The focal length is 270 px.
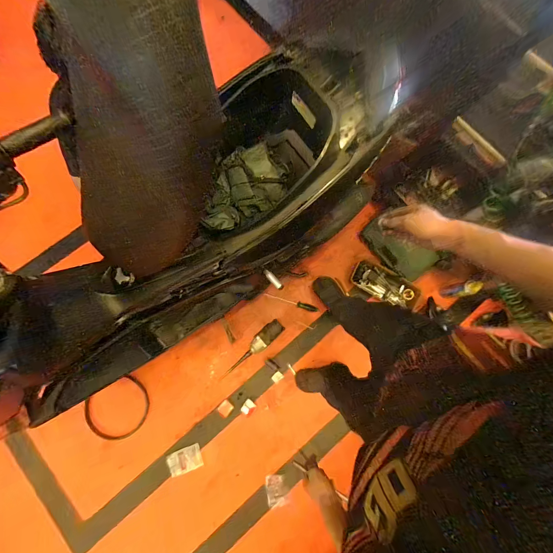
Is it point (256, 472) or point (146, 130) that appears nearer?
point (146, 130)

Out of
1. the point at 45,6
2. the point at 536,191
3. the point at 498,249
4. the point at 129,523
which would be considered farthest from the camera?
the point at 129,523

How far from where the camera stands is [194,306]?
1068 millimetres

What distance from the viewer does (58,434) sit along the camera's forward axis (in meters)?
1.119

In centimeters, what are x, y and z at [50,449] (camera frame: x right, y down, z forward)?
(-95.7, 73.3, 110.5)

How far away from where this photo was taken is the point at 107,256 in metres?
0.815

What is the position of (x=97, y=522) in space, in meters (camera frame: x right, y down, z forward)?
(-0.803, 1.105, 1.167)

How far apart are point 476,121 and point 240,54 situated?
1.587 metres

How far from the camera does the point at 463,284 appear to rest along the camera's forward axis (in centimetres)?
124.1

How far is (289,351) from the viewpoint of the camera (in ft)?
4.396

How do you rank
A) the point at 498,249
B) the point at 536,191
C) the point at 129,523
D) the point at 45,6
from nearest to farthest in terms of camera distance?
the point at 498,249
the point at 45,6
the point at 536,191
the point at 129,523

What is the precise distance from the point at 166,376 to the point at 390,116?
1359 mm

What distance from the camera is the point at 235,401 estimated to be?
49.70 inches

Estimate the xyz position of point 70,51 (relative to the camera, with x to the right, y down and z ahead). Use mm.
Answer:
(-531, -577, 691)

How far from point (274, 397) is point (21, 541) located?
98.5cm

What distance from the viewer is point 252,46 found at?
176.4 cm

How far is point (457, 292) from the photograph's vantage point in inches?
50.36

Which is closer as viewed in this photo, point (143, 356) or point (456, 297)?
point (143, 356)

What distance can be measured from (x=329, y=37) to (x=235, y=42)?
151.9 cm

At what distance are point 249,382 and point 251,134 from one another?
1062mm

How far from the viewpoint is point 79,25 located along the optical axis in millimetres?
666

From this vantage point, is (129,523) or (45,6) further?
(129,523)

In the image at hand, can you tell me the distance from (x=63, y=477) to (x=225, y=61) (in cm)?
253.7
